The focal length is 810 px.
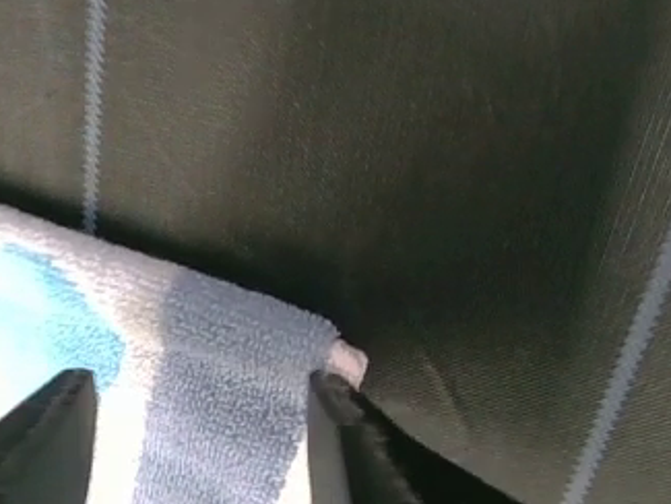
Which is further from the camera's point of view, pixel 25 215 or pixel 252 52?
pixel 25 215

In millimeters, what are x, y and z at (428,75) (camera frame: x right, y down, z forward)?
(14, -28, 133)

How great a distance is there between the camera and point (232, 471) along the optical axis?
0.538 ft

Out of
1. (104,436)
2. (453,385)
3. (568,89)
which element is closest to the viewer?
(568,89)

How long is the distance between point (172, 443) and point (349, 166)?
7.0 centimetres

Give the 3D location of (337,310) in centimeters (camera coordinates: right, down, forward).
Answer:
(0.0, 1.1, 15.2)

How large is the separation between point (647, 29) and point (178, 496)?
0.411 ft

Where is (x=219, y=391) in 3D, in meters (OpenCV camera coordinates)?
(-0.023, 0.027, 0.155)

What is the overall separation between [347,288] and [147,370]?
0.044 metres

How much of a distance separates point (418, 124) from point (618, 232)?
0.114ft

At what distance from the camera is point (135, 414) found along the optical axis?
0.166 meters

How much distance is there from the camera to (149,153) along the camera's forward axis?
0.503 ft

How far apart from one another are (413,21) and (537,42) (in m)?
0.019

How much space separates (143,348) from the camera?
15.7 cm

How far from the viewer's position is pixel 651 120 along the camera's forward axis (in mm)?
125

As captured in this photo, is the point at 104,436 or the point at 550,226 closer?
the point at 550,226

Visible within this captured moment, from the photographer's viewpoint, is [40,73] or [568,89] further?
[40,73]

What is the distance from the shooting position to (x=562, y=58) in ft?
0.412

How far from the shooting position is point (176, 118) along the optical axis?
0.488 ft

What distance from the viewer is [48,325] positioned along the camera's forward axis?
0.164m

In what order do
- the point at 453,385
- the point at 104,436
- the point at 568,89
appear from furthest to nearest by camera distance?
the point at 104,436 > the point at 453,385 > the point at 568,89

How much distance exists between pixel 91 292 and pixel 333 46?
6.6 centimetres

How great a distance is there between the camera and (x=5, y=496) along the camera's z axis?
0.264 feet
